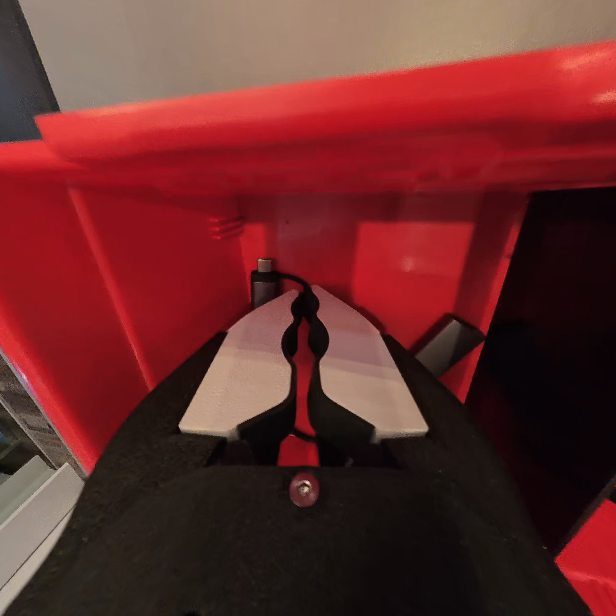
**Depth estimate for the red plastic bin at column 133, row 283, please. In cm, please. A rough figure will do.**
8 centimeters

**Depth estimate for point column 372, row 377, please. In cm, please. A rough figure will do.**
8 centimeters

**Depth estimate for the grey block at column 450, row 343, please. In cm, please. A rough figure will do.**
13 centimeters

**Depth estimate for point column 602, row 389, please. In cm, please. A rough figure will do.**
7 centimeters

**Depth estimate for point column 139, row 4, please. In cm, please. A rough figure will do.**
11 centimeters

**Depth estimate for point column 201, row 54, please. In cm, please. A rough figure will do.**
11 centimeters

